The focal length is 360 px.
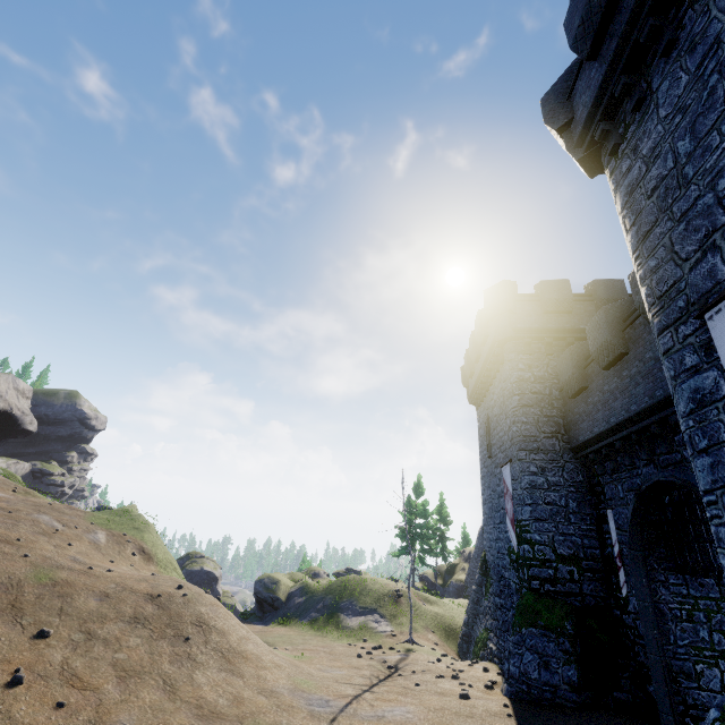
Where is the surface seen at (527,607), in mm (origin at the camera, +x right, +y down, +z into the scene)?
(6163, 9171, 13555)

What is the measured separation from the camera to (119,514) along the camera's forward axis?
24.0 m

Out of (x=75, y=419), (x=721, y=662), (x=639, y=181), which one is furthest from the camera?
(x=75, y=419)

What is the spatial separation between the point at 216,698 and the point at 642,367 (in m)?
15.4

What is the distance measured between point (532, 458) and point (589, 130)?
40.5 ft

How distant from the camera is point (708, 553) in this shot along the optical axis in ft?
33.6

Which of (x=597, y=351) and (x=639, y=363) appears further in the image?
(x=597, y=351)

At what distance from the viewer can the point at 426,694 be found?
1195cm

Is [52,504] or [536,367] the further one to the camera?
[52,504]

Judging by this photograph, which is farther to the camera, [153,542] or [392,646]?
[153,542]

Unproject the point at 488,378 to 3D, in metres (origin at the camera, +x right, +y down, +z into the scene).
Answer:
(8.00, 1.04, 22.97)

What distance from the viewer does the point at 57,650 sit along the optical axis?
31.6 feet

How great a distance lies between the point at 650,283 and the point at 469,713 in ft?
40.4

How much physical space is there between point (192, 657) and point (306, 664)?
5.97 meters

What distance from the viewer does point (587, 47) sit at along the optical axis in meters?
8.70

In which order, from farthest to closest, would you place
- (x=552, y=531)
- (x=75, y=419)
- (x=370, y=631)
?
1. (x=75, y=419)
2. (x=370, y=631)
3. (x=552, y=531)

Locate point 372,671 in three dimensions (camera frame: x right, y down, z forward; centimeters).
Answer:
(39, 1241, 1458)

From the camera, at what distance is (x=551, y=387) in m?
17.3

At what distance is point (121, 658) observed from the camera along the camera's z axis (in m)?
10.1

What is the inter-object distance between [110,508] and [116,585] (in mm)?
19651

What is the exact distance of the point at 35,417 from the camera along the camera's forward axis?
67.1 metres

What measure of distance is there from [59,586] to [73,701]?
18.4 ft

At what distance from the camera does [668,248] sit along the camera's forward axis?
6.84 m
